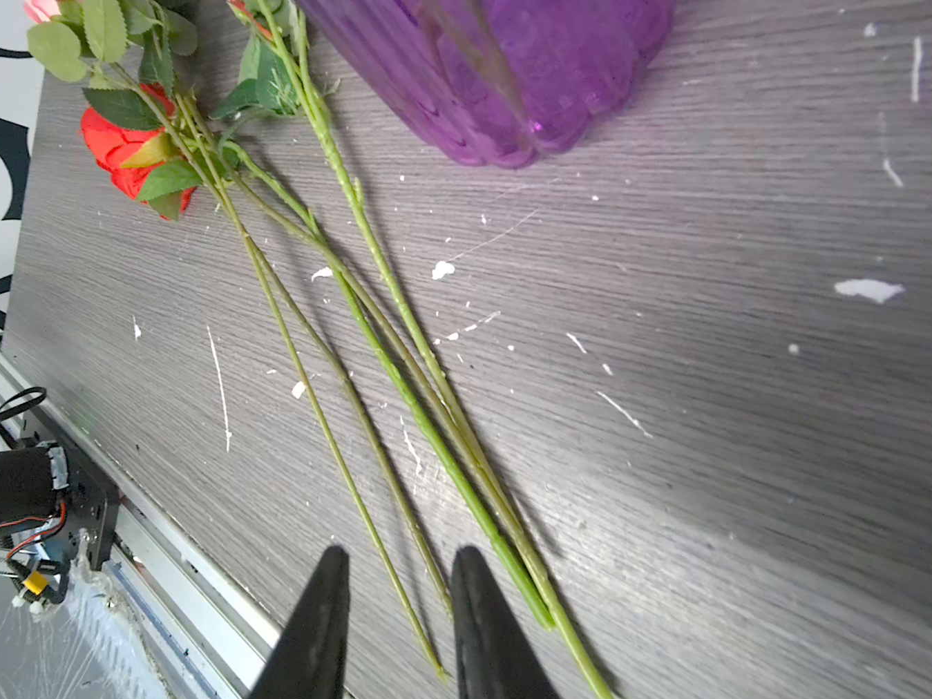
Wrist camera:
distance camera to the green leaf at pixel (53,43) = 13 in
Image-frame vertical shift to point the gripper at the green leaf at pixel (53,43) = up
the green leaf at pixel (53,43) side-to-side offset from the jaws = 9 in to the left
